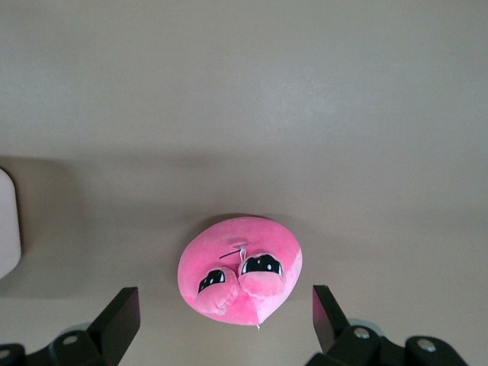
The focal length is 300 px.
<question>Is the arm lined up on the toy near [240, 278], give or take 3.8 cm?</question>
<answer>no</answer>
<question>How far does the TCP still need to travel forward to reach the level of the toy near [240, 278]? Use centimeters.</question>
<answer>17.7</answer>
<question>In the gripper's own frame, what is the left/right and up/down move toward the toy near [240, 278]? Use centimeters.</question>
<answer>0.6 right and 7.3 down</answer>
